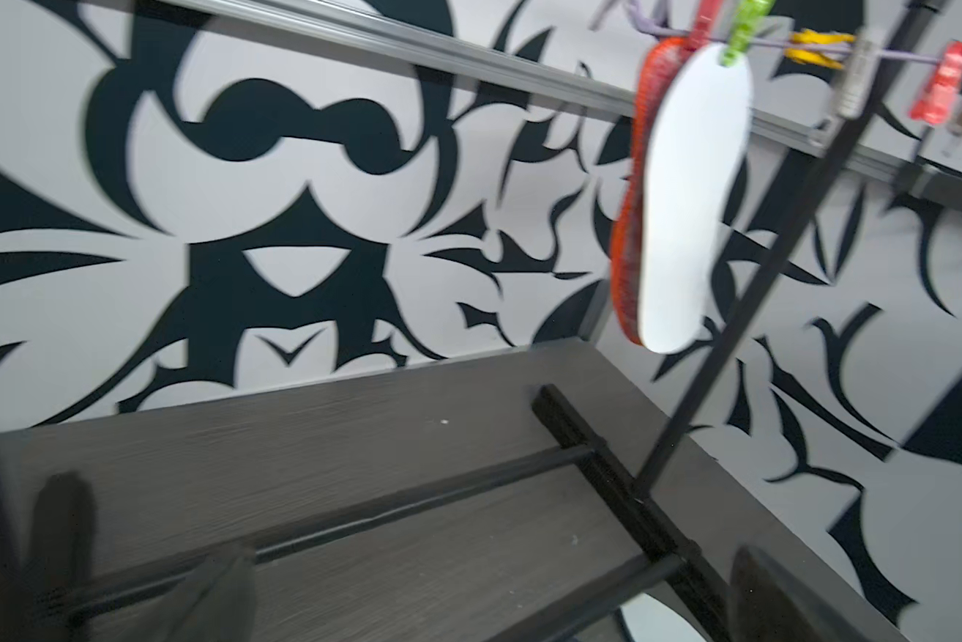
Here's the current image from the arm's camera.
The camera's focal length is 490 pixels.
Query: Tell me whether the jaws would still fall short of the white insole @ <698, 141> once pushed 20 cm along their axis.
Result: yes
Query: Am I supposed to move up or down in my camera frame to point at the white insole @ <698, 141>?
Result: up
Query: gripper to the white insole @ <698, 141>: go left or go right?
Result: right
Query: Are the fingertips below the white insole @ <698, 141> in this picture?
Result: yes
